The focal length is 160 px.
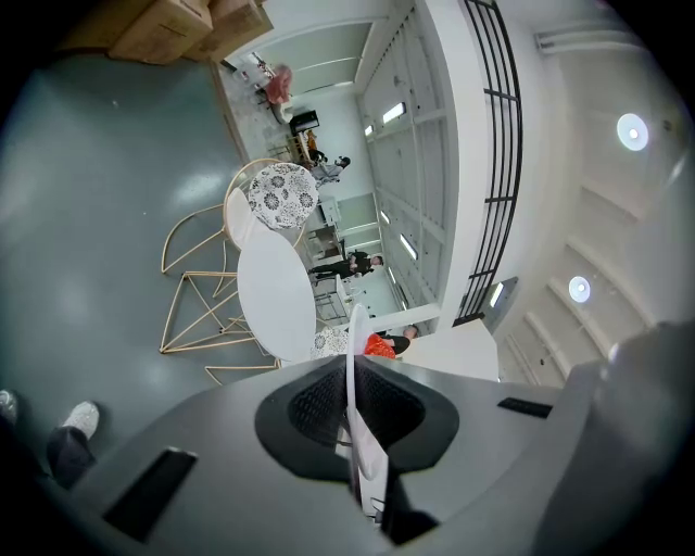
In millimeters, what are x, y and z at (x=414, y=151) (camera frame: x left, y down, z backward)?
(-1298, -2476, -2658)

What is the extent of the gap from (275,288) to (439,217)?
10.284 ft

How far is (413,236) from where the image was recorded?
14.015ft

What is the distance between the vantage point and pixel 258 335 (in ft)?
1.192

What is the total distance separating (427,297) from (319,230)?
329.4 centimetres

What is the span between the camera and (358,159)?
16.190ft

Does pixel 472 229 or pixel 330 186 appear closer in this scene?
pixel 472 229

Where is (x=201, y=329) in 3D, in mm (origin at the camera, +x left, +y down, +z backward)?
(808, 294, -697)

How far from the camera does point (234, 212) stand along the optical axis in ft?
1.986

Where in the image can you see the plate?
(356,331)

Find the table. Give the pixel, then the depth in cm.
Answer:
(272, 292), 49.4 cm

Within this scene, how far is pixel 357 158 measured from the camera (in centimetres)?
491.2

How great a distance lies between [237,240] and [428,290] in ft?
14.238

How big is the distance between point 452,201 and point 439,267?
1.759 m

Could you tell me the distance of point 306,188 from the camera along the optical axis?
0.860 meters

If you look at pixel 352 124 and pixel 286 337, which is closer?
pixel 286 337

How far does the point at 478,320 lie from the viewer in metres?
3.542

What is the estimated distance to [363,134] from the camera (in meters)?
4.425

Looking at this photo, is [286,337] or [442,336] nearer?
[286,337]
